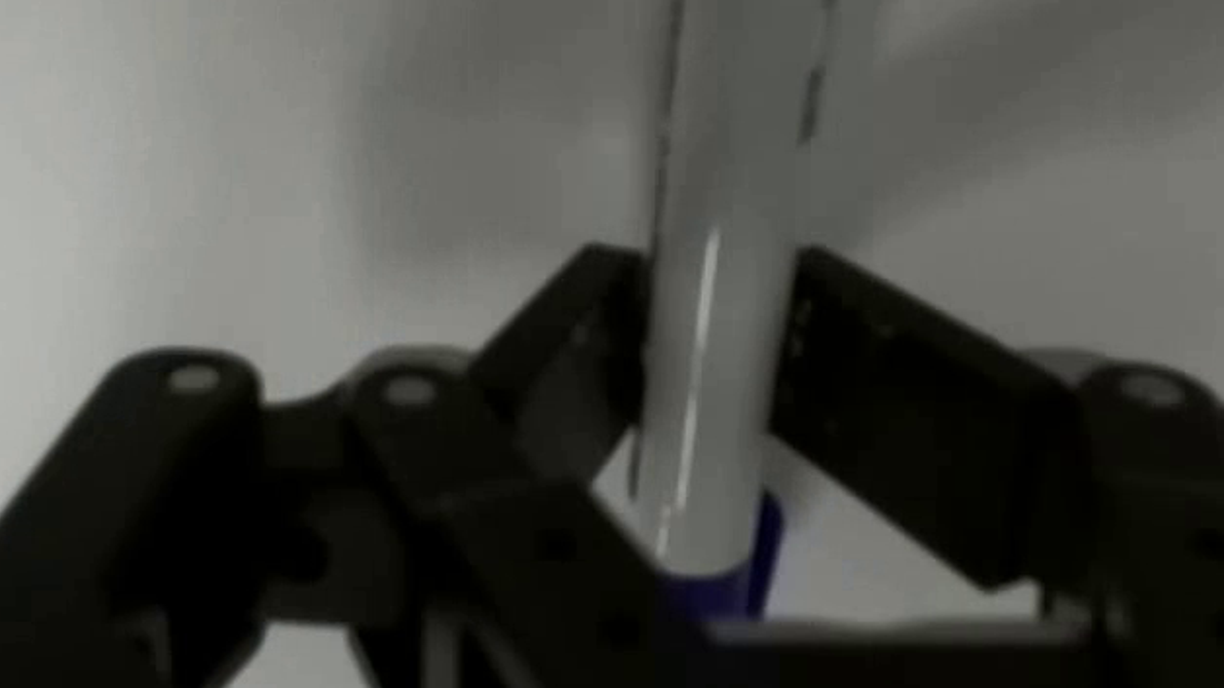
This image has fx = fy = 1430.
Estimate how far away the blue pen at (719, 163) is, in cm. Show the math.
Physical size: about 1.5 cm
Opposite edges: (655, 158), (802, 171)
Apparent size = sqrt((802 - 655)^2 + (171 - 158)^2) = 148 px
Depth = focal length * physical size / apparent size = 1430 * 1.5 / 148 = 14.5 cm
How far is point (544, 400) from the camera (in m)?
0.131
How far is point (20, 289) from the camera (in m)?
0.189
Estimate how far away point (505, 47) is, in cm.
17.0
